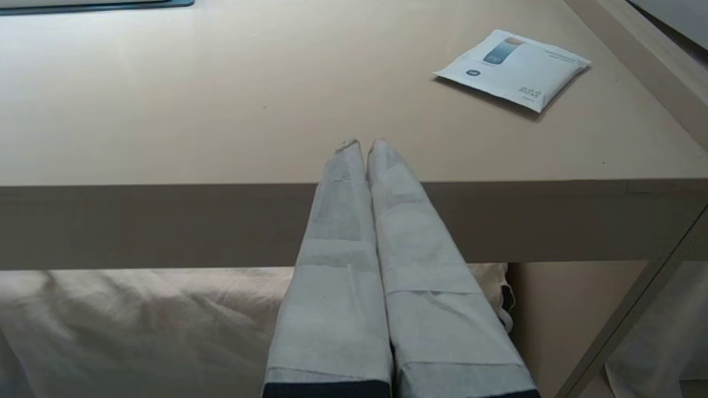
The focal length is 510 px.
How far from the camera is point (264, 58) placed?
0.483 m

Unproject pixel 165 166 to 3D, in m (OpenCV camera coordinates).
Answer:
(-0.137, -0.024, 0.366)

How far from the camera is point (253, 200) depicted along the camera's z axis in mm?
368

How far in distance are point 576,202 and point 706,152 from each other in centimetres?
11.0

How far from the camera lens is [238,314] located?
0.669 m

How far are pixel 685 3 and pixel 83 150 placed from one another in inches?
22.47

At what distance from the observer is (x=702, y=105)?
0.412 metres

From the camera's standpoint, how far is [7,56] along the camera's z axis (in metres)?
0.472

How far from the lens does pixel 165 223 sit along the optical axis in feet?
1.240

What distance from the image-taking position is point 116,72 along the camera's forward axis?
1.500 feet

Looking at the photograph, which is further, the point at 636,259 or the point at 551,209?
the point at 636,259

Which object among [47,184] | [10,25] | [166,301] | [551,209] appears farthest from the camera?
[166,301]

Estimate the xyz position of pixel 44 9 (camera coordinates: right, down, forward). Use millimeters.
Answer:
(-341, -208, 540)

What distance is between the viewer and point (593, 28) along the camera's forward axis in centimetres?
55.6

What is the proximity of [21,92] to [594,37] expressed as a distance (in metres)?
0.556

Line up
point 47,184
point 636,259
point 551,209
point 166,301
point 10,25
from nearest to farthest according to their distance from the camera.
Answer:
1. point 47,184
2. point 551,209
3. point 636,259
4. point 10,25
5. point 166,301

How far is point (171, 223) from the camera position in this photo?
37.8cm

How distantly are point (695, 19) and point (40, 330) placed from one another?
0.833 m

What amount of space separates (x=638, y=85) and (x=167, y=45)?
0.444 m

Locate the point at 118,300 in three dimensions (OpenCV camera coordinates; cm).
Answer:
(-31.1, 13.5, 66.3)

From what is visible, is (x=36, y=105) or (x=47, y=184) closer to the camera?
(x=47, y=184)

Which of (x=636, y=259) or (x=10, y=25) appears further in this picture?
(x=10, y=25)

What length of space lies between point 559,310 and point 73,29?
63.6 centimetres
